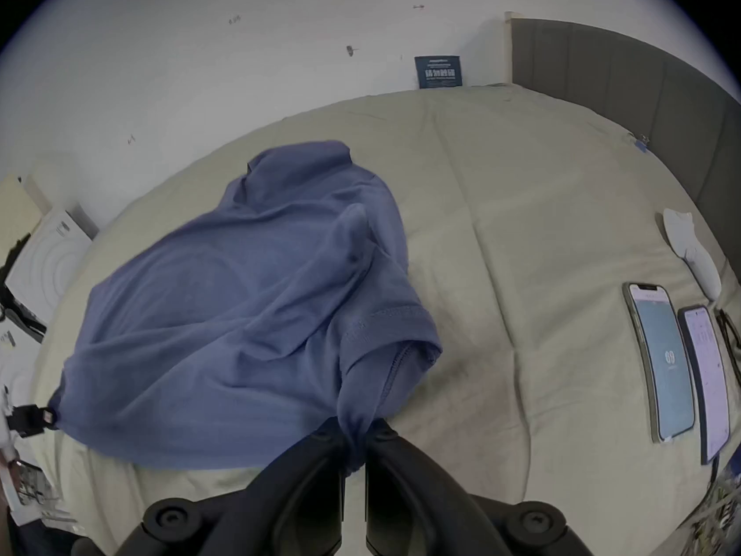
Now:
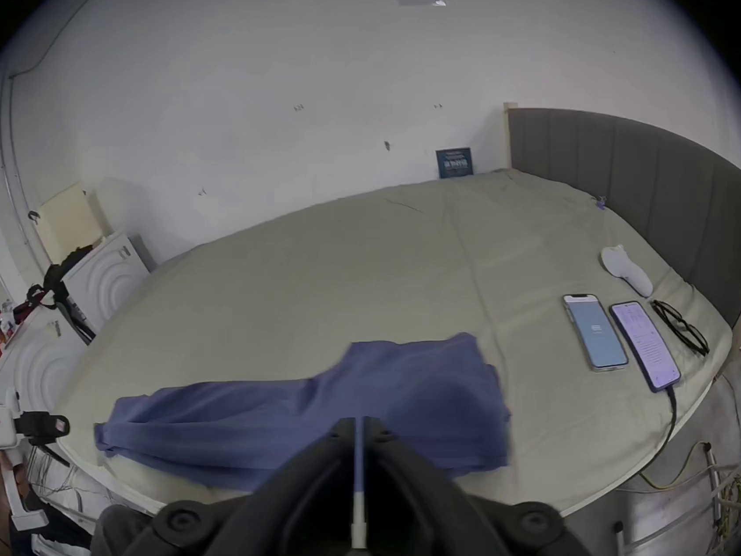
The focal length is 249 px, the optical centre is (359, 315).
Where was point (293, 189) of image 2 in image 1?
[235, 115]
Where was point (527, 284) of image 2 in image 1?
[571, 254]
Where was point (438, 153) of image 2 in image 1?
[418, 60]
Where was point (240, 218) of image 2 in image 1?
[177, 159]
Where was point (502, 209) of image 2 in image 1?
[511, 125]
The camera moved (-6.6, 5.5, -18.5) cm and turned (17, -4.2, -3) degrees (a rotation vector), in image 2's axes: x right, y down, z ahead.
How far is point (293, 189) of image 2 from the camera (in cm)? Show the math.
Same point in image 1: (235, 115)
Lens distortion: too large to triangulate
Depth: about 108.6 cm
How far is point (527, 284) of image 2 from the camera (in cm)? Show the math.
Same point in image 1: (571, 254)
Lens distortion: too large to triangulate
Depth: about 35.0 cm
